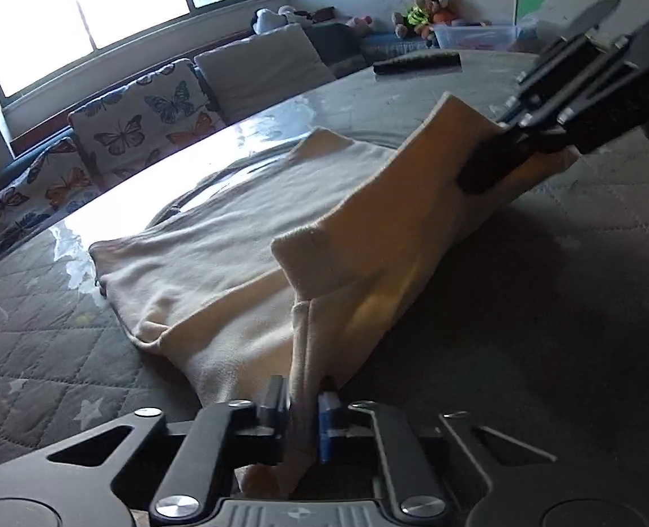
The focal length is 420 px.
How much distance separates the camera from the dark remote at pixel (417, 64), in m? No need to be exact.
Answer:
0.69 m
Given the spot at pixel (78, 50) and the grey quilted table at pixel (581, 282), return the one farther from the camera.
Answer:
The spot at pixel (78, 50)
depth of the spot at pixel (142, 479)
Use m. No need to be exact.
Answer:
0.07 m
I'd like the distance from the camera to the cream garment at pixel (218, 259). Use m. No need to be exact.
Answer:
0.31 m
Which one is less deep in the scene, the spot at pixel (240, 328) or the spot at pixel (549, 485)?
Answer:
The spot at pixel (549, 485)
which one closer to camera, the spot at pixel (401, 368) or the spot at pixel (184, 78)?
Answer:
The spot at pixel (401, 368)
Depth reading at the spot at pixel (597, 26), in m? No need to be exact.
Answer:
0.16 m
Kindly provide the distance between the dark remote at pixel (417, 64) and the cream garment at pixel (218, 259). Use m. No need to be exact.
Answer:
0.58 m
